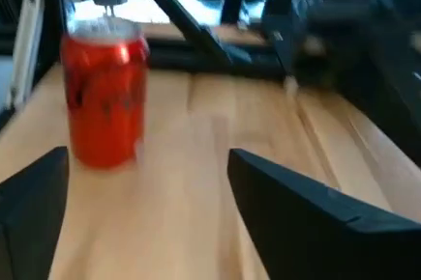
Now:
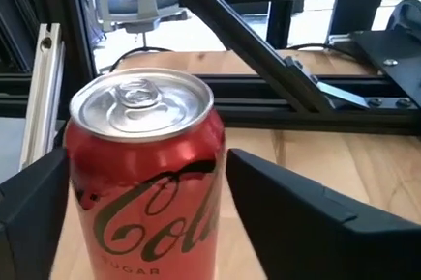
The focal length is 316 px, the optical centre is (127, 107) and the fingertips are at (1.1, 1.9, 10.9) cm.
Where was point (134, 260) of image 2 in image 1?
[95, 111]
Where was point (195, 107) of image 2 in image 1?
[133, 34]
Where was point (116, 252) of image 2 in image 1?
[85, 107]
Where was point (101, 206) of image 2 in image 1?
[80, 81]
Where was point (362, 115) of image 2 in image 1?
[247, 66]
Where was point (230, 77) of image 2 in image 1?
[168, 40]
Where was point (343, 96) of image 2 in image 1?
[237, 52]
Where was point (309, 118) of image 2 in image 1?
[214, 67]
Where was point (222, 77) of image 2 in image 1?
[163, 40]
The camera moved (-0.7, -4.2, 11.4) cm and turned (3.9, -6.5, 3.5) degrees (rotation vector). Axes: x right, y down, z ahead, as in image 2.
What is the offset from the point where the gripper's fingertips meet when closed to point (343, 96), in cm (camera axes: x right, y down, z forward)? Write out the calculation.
Same point in image 1: (237, 52)
Lens distortion: small
Without the rotation = (237, 52) rotated by (-3.9, 6.5, -3.5) degrees = (274, 64)
Disparity in x = 274 - 343 = -69 px
Pixels from centre = 274 - 127 = 147 px
Depth = (focal length · move right - pixels from centre · move ahead) / disparity = (316 · (-0.7) - 147 · 11.4) / (-69) = (-221.2 - 1675.8) / (-69) = -1897 / (-69) = 27.5 cm
Right of the camera ≈ 19.0 cm
Down from the camera ≈ -1.0 cm
Offset = (right, down, depth) - fingertips = (19.0, -1.0, 27.5) - (1.1, 1.9, 10.9) = (17.9, -2.9, 16.6) cm
If I closed now, would that point be between the fingertips? no
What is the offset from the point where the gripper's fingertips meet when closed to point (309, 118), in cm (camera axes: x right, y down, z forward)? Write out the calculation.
Same point in image 1: (214, 67)
Lens distortion: small
Without the rotation = (214, 67) rotated by (-3.9, 6.5, -3.5) degrees = (251, 81)
Disparity in x = 251 - 309 = -58 px
Pixels from centre = 251 - 127 = 124 px
Depth = (focal length · move right - pixels from centre · move ahead) / disparity = (316 · (-0.7) - 124 · 11.4) / (-58) = (-221.2 - 1413.6) / (-58) = -1634.8 / (-58) = 28.2 cm
Right of the camera = (x - centre x) · depth / focal length = (309 - 127) · 28.2 / 316 = 16.2 cm
Down from the camera = (y - centre y) · depth / focal length = (118 - 107) · 28.2 / 316 = 1.0 cm
Offset = (right, down, depth) - fingertips = (16.2, 1.0, 28.2) - (1.1, 1.9, 10.9) = (15.1, -0.9, 17.3) cm
If I closed now, would that point be between the fingertips? no
